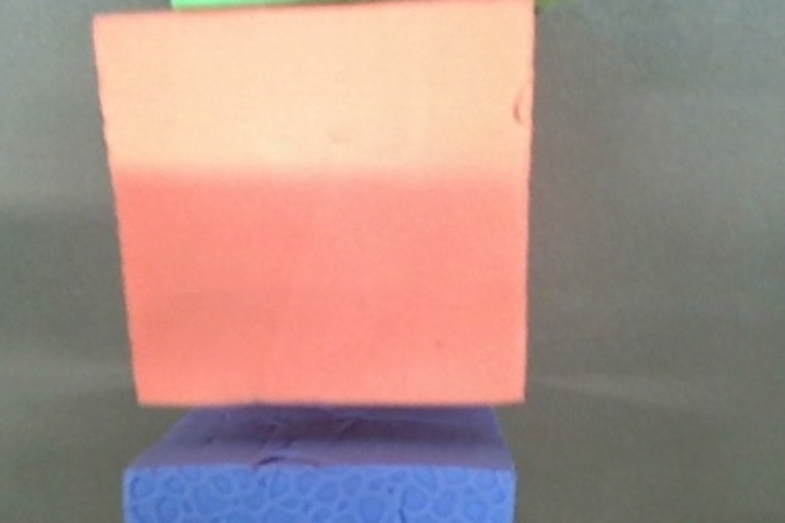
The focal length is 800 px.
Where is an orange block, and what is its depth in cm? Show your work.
Location: (320, 165)
Edges: (116, 201), (526, 198)
Span in the image = √((526 - 116)² + (201 - 198)²) = 410 px
True span ≈ 5.7 cm
Distance from the camera = focal length × true span / span in the image = 800 × 5.7 / 410 = 11.1 cm
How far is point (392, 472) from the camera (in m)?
0.124
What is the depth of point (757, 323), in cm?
17.4
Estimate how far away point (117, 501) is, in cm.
19.4
